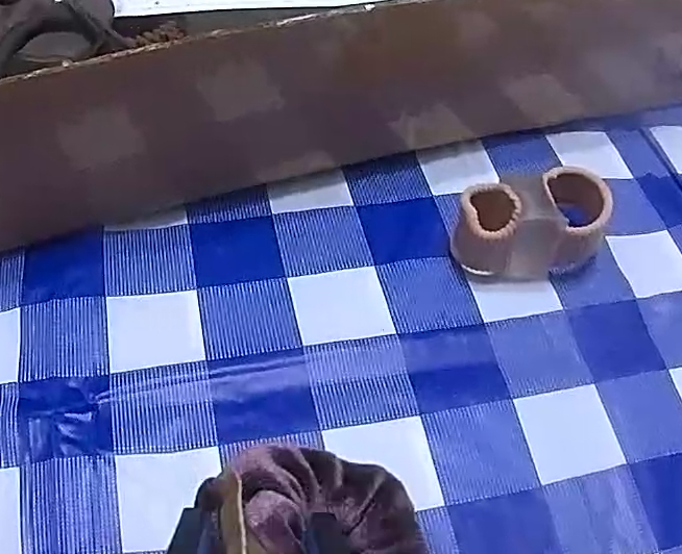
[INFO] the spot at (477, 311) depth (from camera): 24 cm.
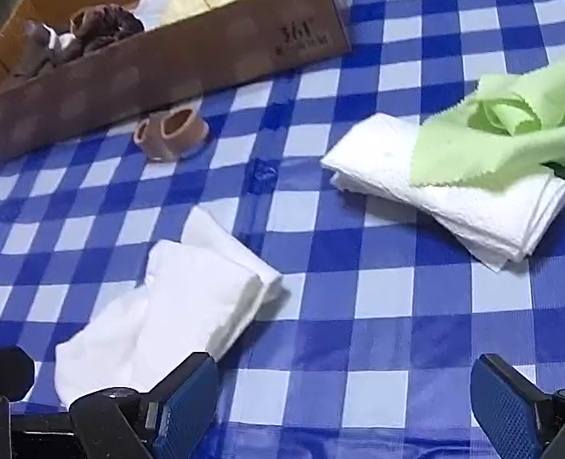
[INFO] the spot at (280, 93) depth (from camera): 41 cm.
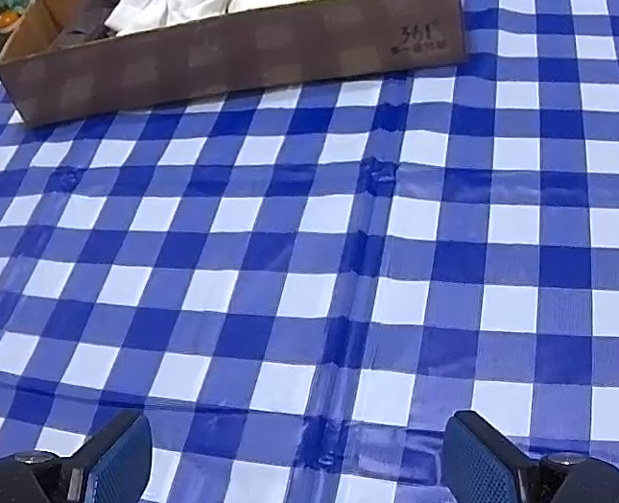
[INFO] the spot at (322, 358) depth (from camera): 35 cm.
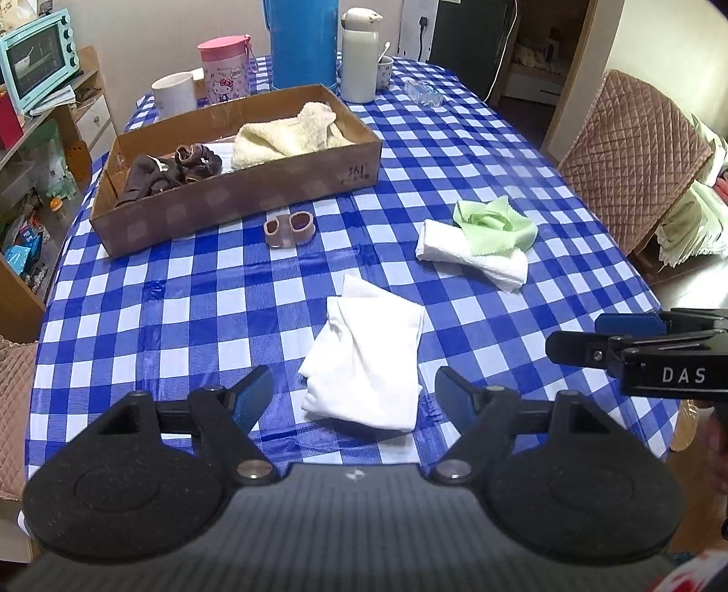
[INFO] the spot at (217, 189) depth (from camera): 32 cm.
